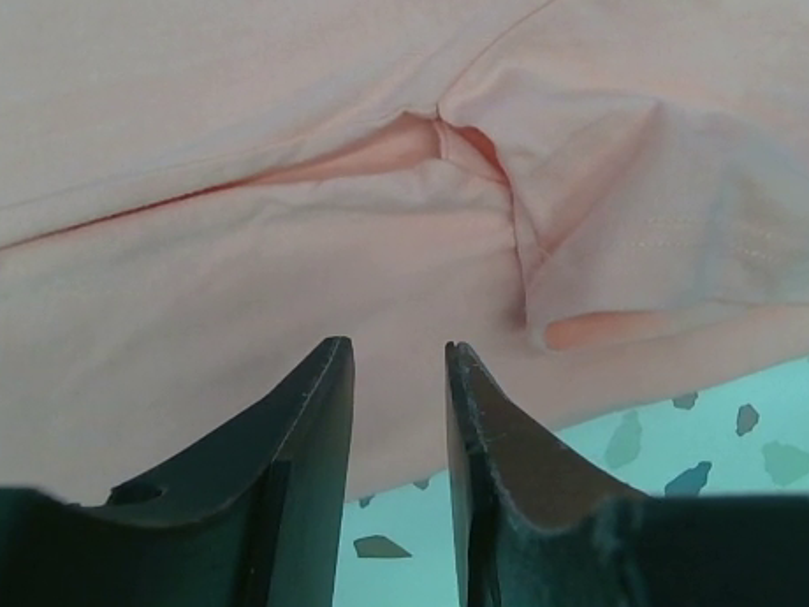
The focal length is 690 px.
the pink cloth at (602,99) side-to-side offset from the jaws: Right 59 mm
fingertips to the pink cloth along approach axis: 88 mm
